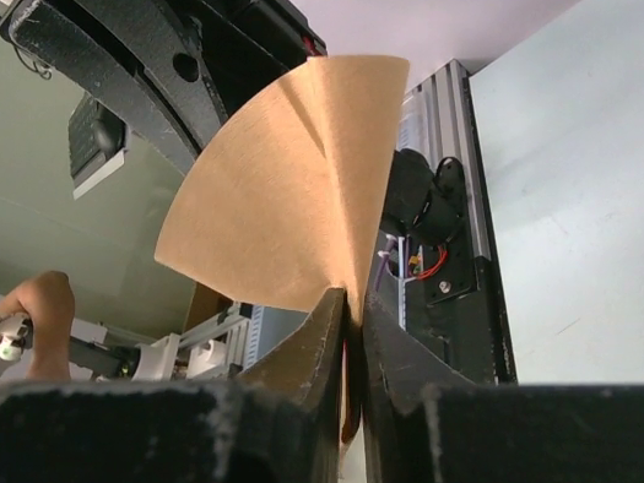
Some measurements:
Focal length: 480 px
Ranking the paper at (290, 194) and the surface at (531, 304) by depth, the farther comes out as the surface at (531, 304).
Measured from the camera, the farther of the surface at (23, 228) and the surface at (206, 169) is the surface at (23, 228).
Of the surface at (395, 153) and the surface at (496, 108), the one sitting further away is the surface at (496, 108).
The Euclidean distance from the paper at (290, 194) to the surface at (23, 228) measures 1.75 m.
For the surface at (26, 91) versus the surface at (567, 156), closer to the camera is the surface at (567, 156).
